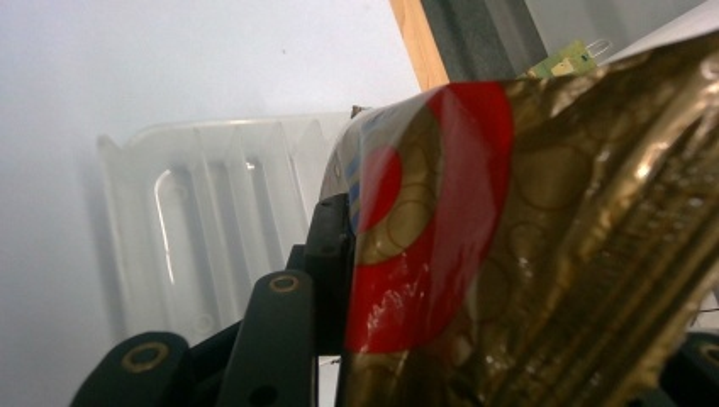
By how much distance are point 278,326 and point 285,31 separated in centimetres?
31.1

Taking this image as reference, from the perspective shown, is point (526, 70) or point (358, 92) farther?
point (526, 70)

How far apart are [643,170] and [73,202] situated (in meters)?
0.28

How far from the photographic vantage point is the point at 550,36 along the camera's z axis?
1.45 m

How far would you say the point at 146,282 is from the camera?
9.21 inches

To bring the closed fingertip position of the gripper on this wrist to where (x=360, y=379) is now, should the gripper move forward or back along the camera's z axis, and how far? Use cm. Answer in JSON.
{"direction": "back", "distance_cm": 4.9}

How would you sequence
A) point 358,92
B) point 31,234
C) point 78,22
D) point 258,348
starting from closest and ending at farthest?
1. point 258,348
2. point 31,234
3. point 78,22
4. point 358,92

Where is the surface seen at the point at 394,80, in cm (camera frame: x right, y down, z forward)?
(3.5, -12.0, 36.0)

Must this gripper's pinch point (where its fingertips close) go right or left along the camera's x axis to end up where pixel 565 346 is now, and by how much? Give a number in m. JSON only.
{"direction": "right", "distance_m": 0.022}

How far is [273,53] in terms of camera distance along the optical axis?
1.019 ft

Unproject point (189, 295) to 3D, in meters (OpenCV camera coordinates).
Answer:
(-0.112, 0.061, 0.242)

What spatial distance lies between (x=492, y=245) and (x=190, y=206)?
240 mm

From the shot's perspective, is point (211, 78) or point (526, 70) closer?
point (211, 78)

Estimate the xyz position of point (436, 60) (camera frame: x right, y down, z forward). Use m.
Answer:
(0.088, -0.162, 0.417)

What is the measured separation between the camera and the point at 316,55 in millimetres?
328

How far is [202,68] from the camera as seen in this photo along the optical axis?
0.28 metres

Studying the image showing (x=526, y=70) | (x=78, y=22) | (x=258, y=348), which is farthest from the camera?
(x=526, y=70)

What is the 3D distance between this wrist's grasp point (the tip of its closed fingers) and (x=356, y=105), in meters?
0.24

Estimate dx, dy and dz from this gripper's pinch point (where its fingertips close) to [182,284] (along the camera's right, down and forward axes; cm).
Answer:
(-12.5, 4.7, 12.9)

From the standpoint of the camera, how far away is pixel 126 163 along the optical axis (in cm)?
24.4

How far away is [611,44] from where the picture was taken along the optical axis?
1.28 meters

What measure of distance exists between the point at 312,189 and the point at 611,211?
251 mm

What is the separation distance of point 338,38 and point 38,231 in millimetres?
273

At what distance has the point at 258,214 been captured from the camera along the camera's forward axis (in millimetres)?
273

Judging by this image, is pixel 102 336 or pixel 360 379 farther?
pixel 102 336

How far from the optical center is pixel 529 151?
5.5cm
